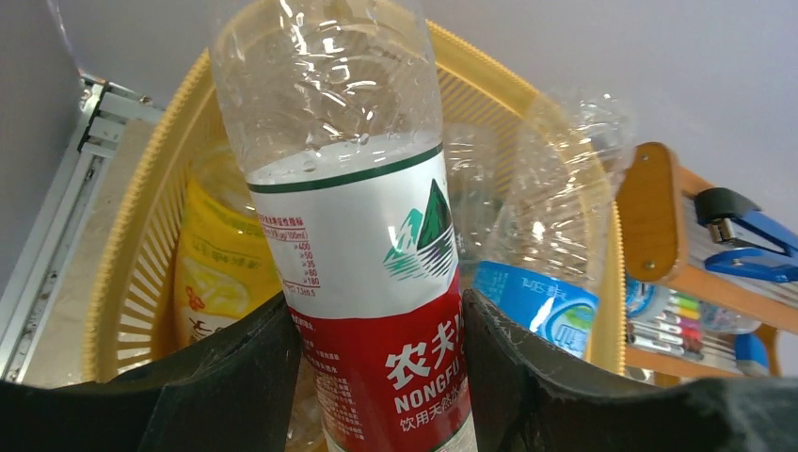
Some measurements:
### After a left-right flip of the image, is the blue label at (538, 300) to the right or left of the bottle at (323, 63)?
left

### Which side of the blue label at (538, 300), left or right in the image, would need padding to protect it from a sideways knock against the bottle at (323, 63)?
left

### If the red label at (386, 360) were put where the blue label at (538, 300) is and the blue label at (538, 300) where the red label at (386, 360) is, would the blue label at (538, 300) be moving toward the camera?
yes

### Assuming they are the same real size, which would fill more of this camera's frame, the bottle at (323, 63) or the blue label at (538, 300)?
the bottle

